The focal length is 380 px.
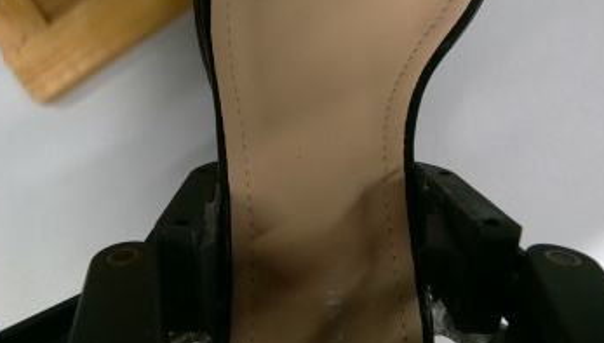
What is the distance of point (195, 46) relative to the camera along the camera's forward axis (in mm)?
144

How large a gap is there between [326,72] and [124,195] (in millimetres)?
105

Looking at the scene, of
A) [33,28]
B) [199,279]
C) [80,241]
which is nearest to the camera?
[199,279]

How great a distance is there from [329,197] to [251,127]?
0.080ft

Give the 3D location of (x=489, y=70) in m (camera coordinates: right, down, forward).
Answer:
(0.075, -0.041, 0.154)

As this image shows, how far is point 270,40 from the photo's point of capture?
0.086m

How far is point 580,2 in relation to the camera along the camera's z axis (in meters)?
0.152

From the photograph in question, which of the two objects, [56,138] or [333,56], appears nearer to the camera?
[333,56]

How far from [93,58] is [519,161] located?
0.172m

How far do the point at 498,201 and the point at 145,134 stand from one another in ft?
0.487

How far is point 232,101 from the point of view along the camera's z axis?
3.40 inches

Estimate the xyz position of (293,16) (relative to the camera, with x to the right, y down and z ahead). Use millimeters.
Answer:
(-2, -35, 86)

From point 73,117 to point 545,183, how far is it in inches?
7.69

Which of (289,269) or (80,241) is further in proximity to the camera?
(80,241)

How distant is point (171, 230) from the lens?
0.068 meters

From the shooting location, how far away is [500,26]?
5.96 inches

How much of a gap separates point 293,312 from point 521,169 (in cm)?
12.4

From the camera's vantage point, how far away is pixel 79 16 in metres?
0.130

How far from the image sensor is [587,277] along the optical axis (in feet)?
0.208

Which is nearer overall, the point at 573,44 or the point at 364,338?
the point at 364,338

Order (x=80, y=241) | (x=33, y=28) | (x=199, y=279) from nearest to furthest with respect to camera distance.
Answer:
(x=199, y=279) < (x=33, y=28) < (x=80, y=241)

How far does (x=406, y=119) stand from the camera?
0.091 metres

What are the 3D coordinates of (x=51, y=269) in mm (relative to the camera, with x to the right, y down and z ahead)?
(-104, 41, 152)
